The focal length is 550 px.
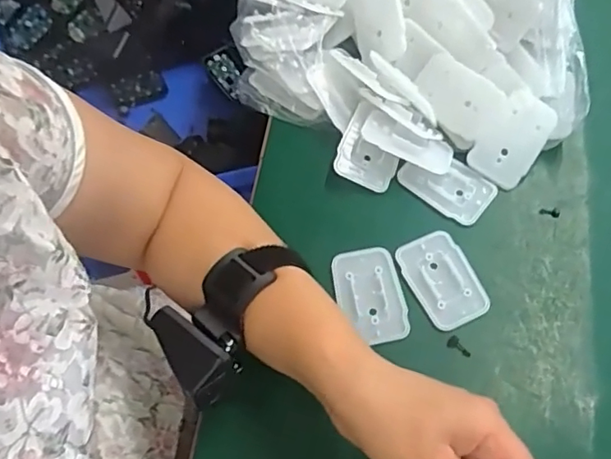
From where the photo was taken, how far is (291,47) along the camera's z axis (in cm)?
43.9

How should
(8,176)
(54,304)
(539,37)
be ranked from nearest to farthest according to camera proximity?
(8,176) → (54,304) → (539,37)

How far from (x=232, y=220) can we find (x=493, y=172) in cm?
19.9

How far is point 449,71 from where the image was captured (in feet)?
1.401

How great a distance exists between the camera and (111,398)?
1.260 ft

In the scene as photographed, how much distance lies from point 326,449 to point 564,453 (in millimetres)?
149

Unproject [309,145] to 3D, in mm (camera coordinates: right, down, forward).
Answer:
(6, -61, 436)

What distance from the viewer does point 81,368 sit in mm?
280

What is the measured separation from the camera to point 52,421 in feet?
0.854

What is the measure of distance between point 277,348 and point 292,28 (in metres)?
0.262

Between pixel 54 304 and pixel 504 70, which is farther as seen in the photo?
pixel 504 70

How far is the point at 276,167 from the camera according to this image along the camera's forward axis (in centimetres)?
43.5

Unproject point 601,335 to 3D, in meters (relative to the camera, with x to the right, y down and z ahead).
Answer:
(0.200, 0.072, 0.345)

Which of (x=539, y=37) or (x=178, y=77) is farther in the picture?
(x=178, y=77)

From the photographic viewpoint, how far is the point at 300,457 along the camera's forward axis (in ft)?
1.049

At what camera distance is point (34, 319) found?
10.25 inches

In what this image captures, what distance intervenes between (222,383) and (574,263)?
0.252 meters

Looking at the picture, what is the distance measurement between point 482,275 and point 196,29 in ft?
1.752

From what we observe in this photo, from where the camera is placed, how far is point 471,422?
0.244m

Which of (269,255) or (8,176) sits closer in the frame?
(8,176)

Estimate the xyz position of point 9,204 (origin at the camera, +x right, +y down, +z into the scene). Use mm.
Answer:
(-117, -8, 242)

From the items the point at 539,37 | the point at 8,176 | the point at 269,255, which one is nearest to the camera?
the point at 8,176

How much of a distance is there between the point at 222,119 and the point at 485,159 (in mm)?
404
